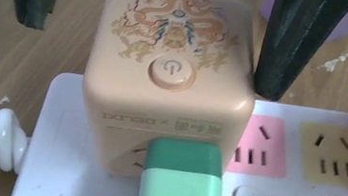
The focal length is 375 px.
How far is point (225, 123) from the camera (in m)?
0.12
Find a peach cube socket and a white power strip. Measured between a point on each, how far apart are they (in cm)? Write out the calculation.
Peach cube socket: pixel (170, 87), depth ≈ 11.7 cm
White power strip: pixel (64, 191), depth ≈ 15.9 cm
Offset across the image ≈ 6.0 cm
Depth offset = 15.9 - 11.7 = 4.2 cm
Distance = sqrt(offset across the image^2 + depth offset^2) = sqrt(6.0^2 + 4.2^2) = 7.3 cm
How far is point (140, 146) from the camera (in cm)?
13.6
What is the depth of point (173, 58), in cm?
12.0
